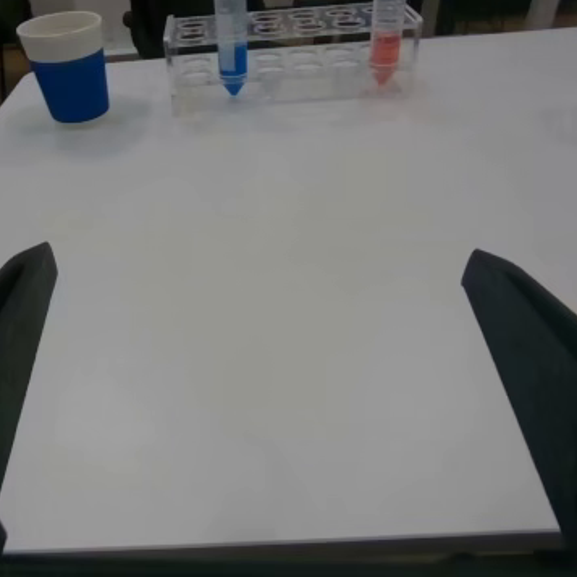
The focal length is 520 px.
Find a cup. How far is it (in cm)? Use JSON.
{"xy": [63, 42], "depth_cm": 45.1}
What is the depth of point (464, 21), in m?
2.84
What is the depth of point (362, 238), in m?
0.36
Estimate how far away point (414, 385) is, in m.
0.27
